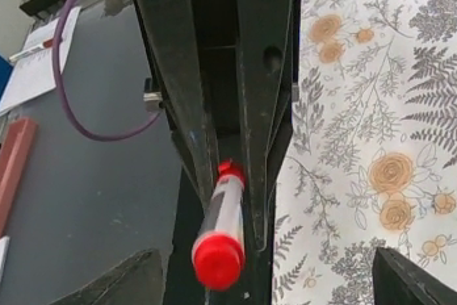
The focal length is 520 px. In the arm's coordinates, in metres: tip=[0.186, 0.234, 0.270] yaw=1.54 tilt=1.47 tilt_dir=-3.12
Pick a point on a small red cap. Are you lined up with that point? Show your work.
Small red cap: pixel (217, 255)
Where the gripper would land, going straight down: (267, 258)
Offset right in the picture ≈ 0.011 m, after correcting for the viewing angle (in raw pixels, the point is left of the landing spot)
Offset up in the picture ≈ -0.019 m
Picture right, in the arm's axes = (cos(yaw), sin(yaw)) = (cos(1.54), sin(1.54)) = (0.031, 1.000)
Picture up, in the arm's axes = (-sin(yaw), cos(yaw)) = (-1.000, 0.031)
Move = offset right × picture right + offset up × picture up = 0.011 × (0.031, 1.000) + (-0.019) × (-1.000, 0.031) = (0.019, 0.010) m
New position = tip + move = (0.186, 0.234) + (0.019, 0.010) = (0.205, 0.244) m
Distance to move = √(0.019² + 0.010²) = 0.021 m
Lined up (within 0.02 m)? 0.021 ≥ 0.02, so no
